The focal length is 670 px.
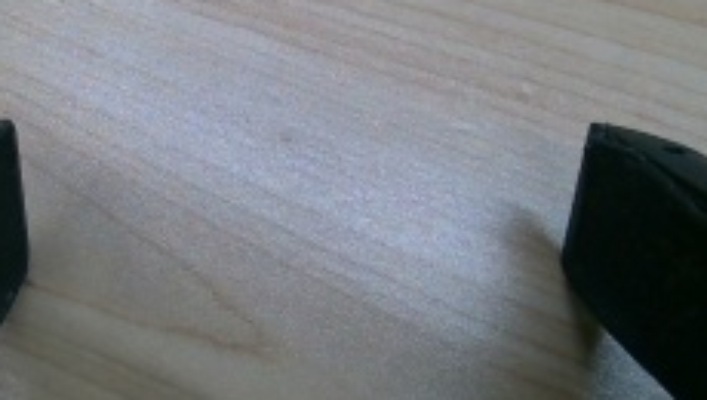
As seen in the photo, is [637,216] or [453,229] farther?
[453,229]

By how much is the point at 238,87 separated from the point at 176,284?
3.6 cm

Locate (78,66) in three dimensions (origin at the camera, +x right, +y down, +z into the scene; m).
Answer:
(-0.048, -0.023, 0.111)

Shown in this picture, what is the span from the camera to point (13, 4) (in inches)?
4.46

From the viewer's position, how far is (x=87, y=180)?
10.4 centimetres

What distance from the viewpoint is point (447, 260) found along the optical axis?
10.8 centimetres

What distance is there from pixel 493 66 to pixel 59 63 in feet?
0.252

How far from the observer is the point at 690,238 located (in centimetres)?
7.7

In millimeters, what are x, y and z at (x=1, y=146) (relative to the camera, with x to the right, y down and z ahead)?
(-44, -6, 78)

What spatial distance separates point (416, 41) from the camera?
0.122m

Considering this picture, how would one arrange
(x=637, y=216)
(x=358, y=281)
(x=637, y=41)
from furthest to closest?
(x=637, y=41)
(x=358, y=281)
(x=637, y=216)

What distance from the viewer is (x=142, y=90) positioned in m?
0.111

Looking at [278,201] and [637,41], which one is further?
[637,41]

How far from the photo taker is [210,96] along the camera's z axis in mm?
112

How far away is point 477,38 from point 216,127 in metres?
0.050

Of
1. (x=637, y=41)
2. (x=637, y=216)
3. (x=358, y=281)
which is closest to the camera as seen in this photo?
(x=637, y=216)

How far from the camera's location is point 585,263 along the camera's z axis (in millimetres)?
99

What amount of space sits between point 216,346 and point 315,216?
0.082 feet

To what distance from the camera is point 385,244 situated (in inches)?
4.22

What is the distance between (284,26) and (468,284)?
0.054 m

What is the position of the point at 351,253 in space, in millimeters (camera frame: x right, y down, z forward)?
(-1, 8, 106)
